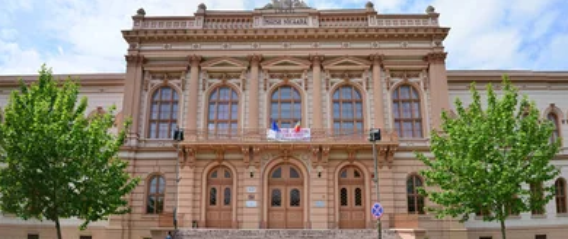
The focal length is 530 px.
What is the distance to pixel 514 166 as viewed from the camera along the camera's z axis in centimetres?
2237

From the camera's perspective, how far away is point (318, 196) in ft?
111

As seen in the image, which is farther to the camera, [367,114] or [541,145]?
[367,114]

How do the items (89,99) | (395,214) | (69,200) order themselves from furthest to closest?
(89,99) → (395,214) → (69,200)

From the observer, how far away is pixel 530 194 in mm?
22792

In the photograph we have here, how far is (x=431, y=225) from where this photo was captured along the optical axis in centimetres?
3368

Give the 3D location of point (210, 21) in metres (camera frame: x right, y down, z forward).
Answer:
(-5.15, -6.89, 36.96)

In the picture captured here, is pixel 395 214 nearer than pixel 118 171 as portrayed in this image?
No

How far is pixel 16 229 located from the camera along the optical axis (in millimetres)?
36712

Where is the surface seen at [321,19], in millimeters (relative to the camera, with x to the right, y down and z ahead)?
(2593, -6977, 36859)

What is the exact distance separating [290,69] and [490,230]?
17118 mm

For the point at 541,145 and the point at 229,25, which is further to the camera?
the point at 229,25

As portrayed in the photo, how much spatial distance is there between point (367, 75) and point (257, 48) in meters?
7.82

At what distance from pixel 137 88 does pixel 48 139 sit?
50.2 ft

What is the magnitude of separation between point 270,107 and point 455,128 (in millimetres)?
15074

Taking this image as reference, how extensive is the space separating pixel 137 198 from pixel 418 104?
19.8 m

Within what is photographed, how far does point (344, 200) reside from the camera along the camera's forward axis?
3466 cm

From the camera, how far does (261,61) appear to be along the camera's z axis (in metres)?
36.4

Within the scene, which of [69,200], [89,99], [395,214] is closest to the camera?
[69,200]

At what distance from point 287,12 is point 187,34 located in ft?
23.4

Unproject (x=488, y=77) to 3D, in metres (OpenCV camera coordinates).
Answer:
(14.81, -3.02, 38.35)

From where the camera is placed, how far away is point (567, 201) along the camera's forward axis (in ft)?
121

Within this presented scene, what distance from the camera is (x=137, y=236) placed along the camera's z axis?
111 feet
